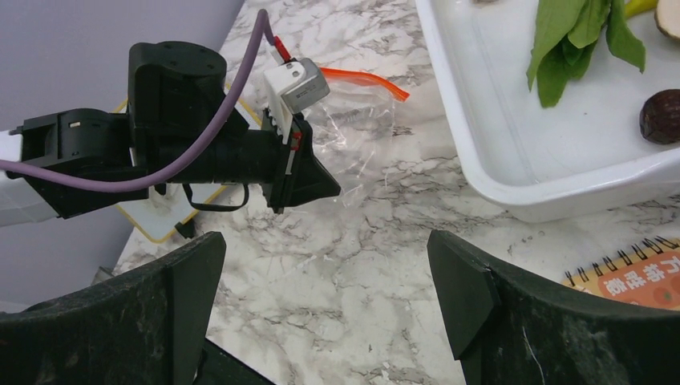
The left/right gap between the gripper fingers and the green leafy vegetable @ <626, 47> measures 11.4 in right.
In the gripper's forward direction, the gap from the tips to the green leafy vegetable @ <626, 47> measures 9.6 in.
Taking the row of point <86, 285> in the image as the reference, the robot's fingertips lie above it.
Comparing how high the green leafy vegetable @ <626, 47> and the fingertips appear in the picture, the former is higher.
